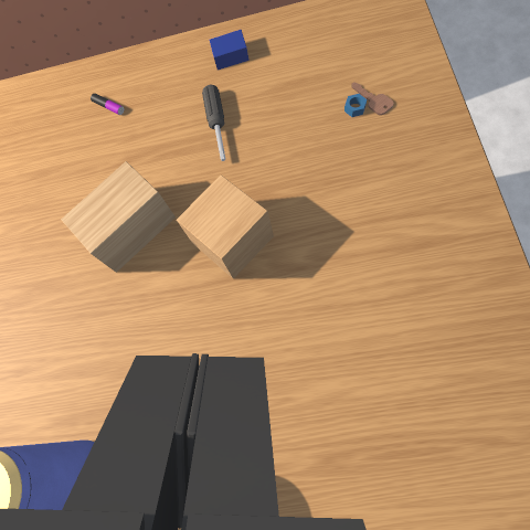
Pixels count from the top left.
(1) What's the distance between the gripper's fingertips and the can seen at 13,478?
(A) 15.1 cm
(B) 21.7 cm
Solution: (B)
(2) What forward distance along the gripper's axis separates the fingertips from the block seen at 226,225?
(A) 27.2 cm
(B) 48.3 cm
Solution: (A)
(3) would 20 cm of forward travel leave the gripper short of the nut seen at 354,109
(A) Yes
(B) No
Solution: (A)
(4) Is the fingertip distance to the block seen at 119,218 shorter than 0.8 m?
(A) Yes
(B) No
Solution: (A)
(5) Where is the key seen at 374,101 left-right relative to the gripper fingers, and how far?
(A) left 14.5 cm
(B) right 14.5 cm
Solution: (B)
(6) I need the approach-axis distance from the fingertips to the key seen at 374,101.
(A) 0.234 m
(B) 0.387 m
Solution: (B)
